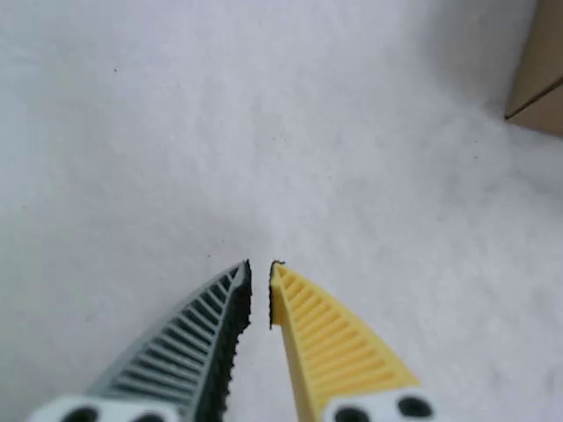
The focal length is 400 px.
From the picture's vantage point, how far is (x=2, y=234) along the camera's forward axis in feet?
0.577

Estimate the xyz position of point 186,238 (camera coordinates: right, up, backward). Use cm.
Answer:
(-4.0, -1.1, -16.7)

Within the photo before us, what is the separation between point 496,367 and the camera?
150 mm

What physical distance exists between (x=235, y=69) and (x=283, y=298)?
108 millimetres

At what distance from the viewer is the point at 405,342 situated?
15.4cm

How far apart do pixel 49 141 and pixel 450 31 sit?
18.2cm

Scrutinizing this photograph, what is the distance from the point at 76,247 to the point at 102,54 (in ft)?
0.291

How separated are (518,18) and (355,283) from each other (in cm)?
13.1

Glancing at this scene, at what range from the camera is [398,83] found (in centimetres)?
16.8

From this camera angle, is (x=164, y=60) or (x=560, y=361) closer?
(x=560, y=361)

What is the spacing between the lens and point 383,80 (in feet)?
0.553

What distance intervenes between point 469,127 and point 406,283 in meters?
0.068

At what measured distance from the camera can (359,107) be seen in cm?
16.8

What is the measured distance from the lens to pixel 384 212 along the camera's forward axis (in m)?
0.161

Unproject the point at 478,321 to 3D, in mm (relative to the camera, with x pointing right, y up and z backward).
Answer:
(75, -42, -153)

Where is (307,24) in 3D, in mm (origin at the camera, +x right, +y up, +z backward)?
(11, 83, -176)

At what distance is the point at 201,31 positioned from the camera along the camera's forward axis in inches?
7.09

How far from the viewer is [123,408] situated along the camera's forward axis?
0.071 meters

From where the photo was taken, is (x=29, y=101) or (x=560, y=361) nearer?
(x=560, y=361)

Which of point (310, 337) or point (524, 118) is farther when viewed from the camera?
point (524, 118)

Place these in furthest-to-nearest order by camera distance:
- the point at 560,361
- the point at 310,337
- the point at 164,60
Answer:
the point at 164,60
the point at 560,361
the point at 310,337

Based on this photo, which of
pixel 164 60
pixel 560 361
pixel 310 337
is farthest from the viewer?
pixel 164 60

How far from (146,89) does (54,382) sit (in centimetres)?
13.1
